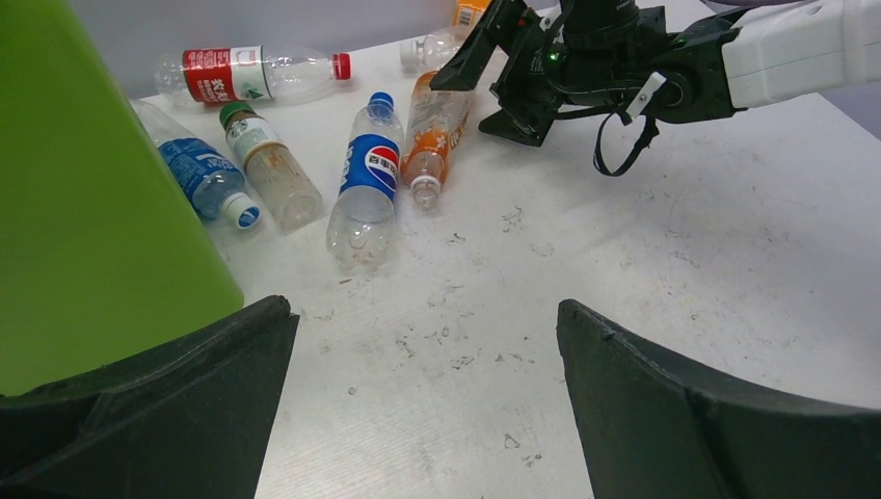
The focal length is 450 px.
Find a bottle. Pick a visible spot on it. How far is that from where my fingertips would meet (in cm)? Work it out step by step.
Where the fingertips would meet: at (422, 306), depth: about 14.9 cm
Bottle: at (273, 171), depth: about 45.3 cm
Forward = object depth - fingertip depth = 45.3 - 14.9 = 30.4 cm
Right of the fingertips: about -16.1 cm
Down from the fingertips: about -10.2 cm
Distance = sqrt(forward^2 + right^2 + down^2) = sqrt(30.4^2 + (-16.1)^2 + (-10.2)^2) = 35.9 cm
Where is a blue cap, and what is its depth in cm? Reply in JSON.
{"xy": [380, 96], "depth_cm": 54.1}
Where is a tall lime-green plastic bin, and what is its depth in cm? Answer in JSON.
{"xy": [117, 281], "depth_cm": 28.7}
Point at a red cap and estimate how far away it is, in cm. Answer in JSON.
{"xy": [341, 57], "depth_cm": 56.1}
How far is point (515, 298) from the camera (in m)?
0.445
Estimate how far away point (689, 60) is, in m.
0.324
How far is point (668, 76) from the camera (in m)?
0.335
